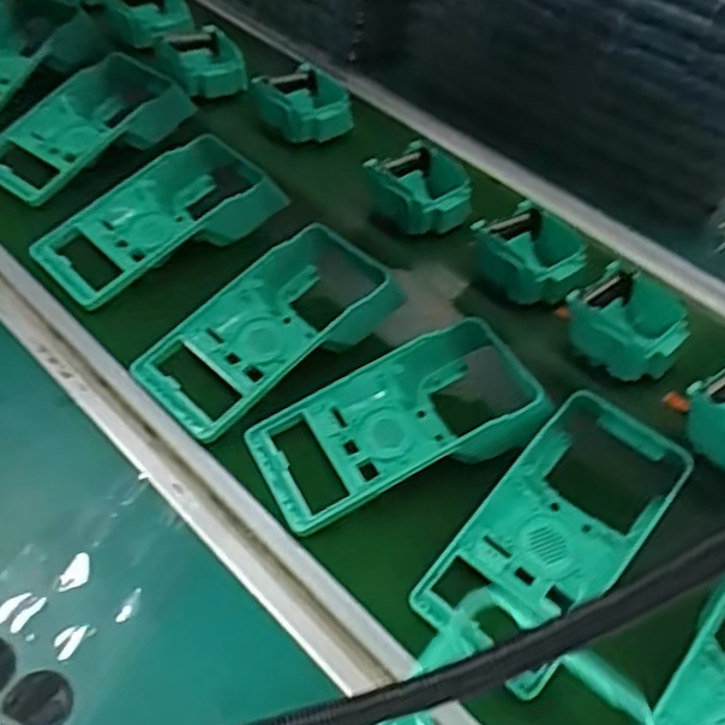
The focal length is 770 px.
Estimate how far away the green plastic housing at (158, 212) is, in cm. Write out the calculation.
Edges: (64, 291), (255, 165)
True span ~ 17.9 cm
Apparent span = sqrt((255 - 64)**2 + (291 - 165)**2) = 229 px
Distance = focal length * true span / apparent span = 770 * 17.9 / 229 = 60.2 cm
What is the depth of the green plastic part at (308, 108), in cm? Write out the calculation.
Edges: (254, 103), (351, 103)
True span ~ 9.3 cm
Apparent span = 351 - 254 = 97 px
Distance = focal length * true span / apparent span = 770 * 9.3 / 97 = 73.8 cm
